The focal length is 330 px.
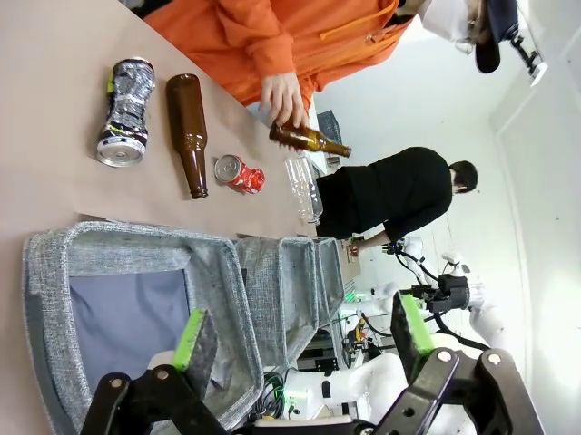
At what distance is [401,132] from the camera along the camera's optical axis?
12.695 feet

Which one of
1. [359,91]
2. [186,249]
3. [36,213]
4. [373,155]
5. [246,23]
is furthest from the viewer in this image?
[373,155]

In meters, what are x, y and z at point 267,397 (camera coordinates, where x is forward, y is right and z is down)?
(0.872, -0.074, 0.517)

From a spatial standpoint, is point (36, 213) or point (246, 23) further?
point (246, 23)

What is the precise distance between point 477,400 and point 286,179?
3.048 ft

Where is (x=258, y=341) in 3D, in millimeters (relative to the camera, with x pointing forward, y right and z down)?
(502, -55, 191)

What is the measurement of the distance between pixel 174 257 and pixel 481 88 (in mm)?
3284

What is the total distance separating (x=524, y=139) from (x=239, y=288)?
333.8 centimetres

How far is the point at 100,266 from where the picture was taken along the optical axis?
0.978 feet

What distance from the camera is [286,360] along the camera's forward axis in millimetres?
496

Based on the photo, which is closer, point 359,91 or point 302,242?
point 302,242

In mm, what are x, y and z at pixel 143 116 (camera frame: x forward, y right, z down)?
(345, -175, -126)

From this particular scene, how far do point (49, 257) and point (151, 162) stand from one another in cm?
25.0

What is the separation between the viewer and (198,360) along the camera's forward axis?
0.358ft

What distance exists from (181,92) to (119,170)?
169mm

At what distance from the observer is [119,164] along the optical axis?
344 mm

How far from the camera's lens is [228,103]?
0.68m

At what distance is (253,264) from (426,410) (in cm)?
45.4

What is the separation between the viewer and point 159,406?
0.270ft

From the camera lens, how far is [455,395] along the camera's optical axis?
85 millimetres

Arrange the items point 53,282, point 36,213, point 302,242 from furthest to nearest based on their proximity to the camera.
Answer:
point 302,242
point 36,213
point 53,282

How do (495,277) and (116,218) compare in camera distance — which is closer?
(116,218)

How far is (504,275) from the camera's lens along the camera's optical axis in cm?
330.9
